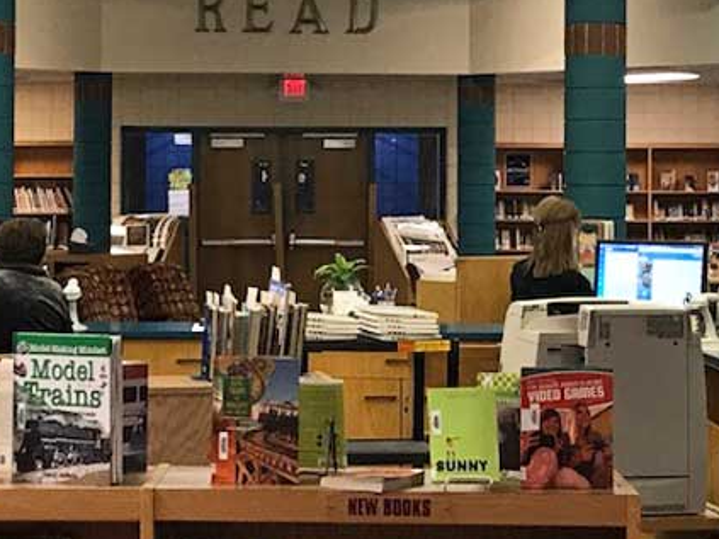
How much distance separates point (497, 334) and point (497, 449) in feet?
15.5

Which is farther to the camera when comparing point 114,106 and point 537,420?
point 114,106

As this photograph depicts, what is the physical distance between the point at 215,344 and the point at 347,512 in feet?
5.59

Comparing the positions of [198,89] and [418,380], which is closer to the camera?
[418,380]

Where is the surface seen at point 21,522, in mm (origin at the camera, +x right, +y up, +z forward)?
(-816, -611, 3924)

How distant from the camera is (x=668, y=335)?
5118 mm

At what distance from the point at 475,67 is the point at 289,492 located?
1233 centimetres

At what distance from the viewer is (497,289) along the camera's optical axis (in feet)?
31.9

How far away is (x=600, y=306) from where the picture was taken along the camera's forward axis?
17.1ft

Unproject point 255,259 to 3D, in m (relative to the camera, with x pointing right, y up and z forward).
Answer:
(-1.11, 0.11, 17.53)

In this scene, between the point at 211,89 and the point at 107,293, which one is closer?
the point at 107,293

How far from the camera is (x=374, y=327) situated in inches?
329

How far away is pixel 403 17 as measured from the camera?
15.8 m

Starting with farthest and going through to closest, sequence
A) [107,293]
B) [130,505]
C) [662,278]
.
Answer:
1. [107,293]
2. [662,278]
3. [130,505]

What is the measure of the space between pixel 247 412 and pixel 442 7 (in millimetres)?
12391

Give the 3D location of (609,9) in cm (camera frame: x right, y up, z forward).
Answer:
(186, 193, 1226)

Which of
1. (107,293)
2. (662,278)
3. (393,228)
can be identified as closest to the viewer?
(662,278)

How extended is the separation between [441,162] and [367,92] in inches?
42.1

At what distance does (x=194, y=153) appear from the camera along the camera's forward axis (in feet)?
56.9

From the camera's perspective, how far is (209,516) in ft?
12.4

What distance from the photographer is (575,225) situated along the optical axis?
7.31m

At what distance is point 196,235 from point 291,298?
11.7m

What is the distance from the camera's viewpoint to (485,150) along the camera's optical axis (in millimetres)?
16590
